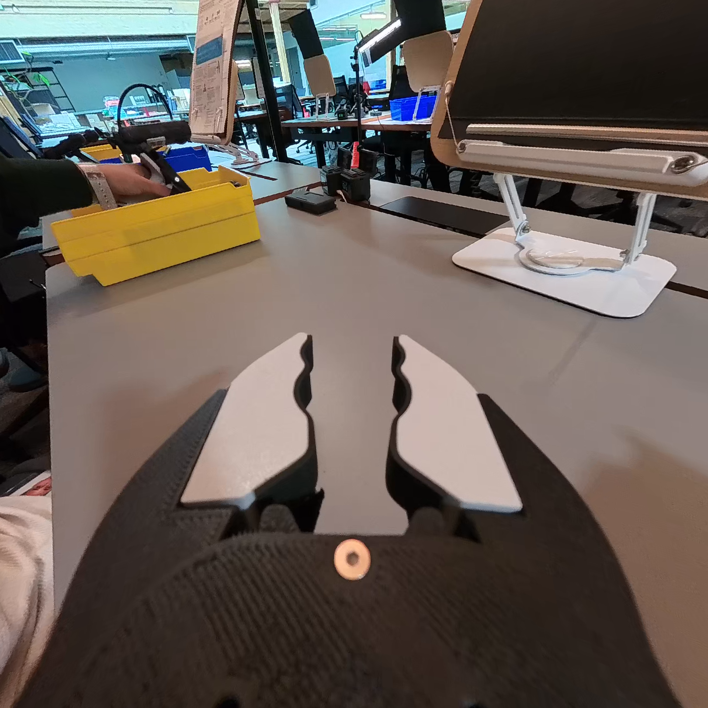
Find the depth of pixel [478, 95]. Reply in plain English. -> Close to 31.2 centimeters.
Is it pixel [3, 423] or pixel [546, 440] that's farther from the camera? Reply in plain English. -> Looks like pixel [3, 423].
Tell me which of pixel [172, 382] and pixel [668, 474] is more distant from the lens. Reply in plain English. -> I think pixel [172, 382].
